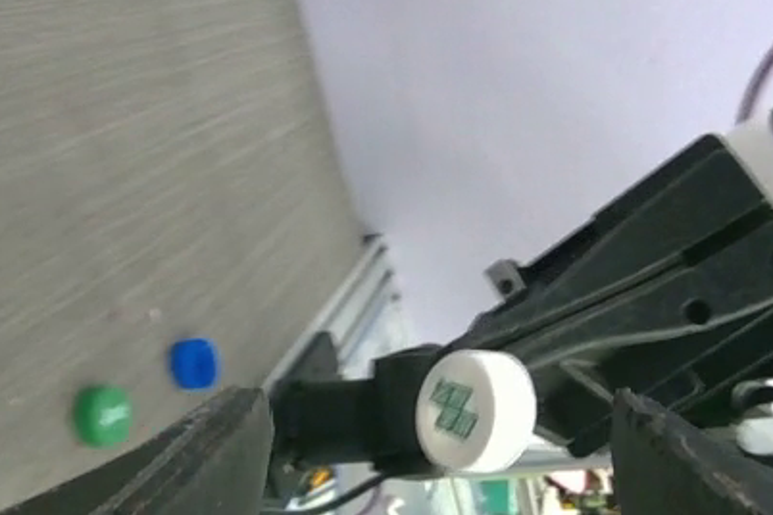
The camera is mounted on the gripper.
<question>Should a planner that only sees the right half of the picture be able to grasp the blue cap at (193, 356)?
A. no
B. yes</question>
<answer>A</answer>
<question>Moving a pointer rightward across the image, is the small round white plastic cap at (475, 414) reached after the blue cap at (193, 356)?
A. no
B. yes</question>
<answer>B</answer>
